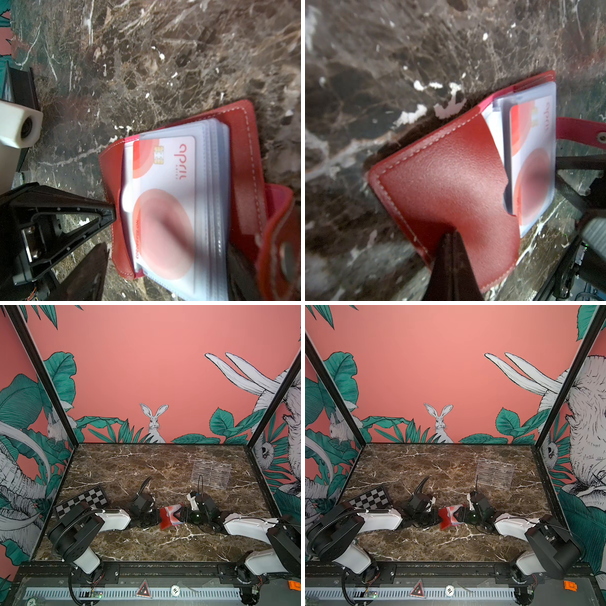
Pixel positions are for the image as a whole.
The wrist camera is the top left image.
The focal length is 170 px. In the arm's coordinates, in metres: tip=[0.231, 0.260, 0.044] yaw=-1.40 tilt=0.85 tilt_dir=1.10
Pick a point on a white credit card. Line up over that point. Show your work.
White credit card: pixel (169, 208)
Spot straight below the gripper: (165, 249)
Error right in the image ≈ 0.002 m
Error up in the image ≈ 0.023 m
Image right, in the arm's axes = (cos(yaw), sin(yaw)) = (cos(-1.40), sin(-1.40)) = (0.170, -0.985)
Image up, in the arm's axes = (-sin(yaw), cos(yaw)) = (0.985, 0.170)
Move = error right · image right + error up · image up = 0.002 · (0.170, -0.985) + 0.023 · (0.985, 0.170) = (0.023, 0.002) m
Goal = tip + move = (0.231, 0.260) + (0.023, 0.002) = (0.254, 0.262) m
Distance to move = √(0.023² + 0.002²) = 0.023 m
Lined up before the move (within 0.02 m)? 0.023 ≥ 0.02, so no
